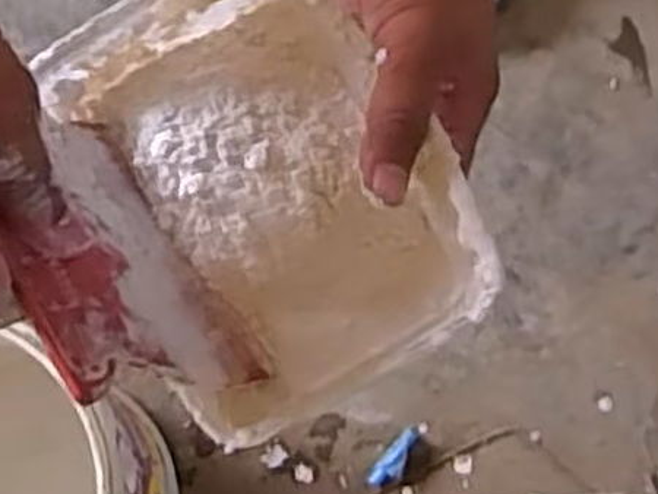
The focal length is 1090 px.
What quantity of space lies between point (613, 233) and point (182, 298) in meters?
0.362

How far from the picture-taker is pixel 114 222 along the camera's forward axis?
41.3cm

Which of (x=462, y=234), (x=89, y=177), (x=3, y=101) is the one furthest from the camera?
(x=89, y=177)

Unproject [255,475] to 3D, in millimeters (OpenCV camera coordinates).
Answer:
(-46, 142, 671)

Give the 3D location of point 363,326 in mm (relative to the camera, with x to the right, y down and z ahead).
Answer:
(14, 32, 429)

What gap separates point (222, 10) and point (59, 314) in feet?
0.488

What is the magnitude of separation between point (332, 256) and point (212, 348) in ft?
0.203

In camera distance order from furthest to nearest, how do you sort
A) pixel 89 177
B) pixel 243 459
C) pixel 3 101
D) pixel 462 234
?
pixel 243 459, pixel 89 177, pixel 462 234, pixel 3 101

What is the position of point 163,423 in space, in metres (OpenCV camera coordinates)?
(-0.103, 0.110, 0.675)

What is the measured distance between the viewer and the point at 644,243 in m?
0.706

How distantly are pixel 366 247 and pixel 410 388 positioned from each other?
10.63 inches

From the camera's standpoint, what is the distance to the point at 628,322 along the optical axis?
2.251 feet

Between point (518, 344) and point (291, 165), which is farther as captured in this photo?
point (518, 344)

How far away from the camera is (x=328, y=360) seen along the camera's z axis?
1.417 feet

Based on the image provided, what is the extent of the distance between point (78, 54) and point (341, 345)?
152 mm

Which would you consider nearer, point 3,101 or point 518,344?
point 3,101

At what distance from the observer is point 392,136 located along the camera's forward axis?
37.6 cm

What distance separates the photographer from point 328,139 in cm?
42.2

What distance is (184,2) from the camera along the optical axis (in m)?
0.419

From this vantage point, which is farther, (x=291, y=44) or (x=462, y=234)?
(x=291, y=44)

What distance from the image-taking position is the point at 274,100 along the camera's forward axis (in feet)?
1.397

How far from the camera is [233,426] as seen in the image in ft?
1.280

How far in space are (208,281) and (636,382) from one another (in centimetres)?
35.1
